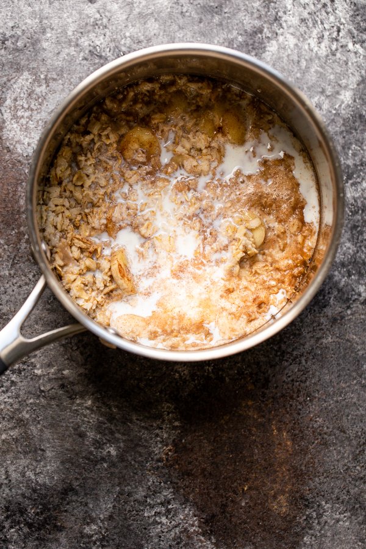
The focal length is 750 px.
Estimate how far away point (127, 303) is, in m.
0.438
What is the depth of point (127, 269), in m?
0.438
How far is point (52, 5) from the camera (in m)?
0.446
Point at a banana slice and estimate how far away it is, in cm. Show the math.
Location: (122, 272)
Endpoints: (115, 251), (129, 293)
Span in the image = √((129 - 115)² + (293 - 251)²) = 44 px
True span ≈ 2.6 cm
Distance from the camera = focal length · true span / span in the image = 750 · 2.6 / 44 = 44.3 cm
